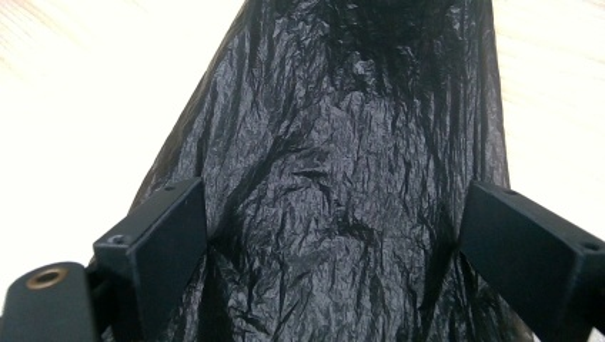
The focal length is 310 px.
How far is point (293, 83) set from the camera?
11.8cm

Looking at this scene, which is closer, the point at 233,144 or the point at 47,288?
the point at 47,288

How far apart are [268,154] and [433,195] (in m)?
0.05

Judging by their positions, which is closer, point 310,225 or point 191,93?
point 310,225

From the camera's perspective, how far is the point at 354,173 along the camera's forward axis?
0.323ft

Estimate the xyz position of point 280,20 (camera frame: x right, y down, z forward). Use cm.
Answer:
(-1.0, -6.7, 13.7)

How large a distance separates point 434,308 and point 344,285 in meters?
0.02

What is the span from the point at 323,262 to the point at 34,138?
121 millimetres

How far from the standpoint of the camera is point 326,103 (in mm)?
112

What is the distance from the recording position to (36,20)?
0.15m

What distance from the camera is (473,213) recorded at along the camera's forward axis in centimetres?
8.2

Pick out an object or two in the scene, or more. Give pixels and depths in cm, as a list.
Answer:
- crinkled bag (336,177): 9.8 cm

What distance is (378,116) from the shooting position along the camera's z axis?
108mm

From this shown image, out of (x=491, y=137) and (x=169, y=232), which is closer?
(x=169, y=232)

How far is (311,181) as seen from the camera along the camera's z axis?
97mm

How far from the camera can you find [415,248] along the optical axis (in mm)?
88

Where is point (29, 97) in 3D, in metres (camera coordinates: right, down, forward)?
(-0.116, -0.031, 0.130)

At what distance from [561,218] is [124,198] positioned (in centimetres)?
12.5
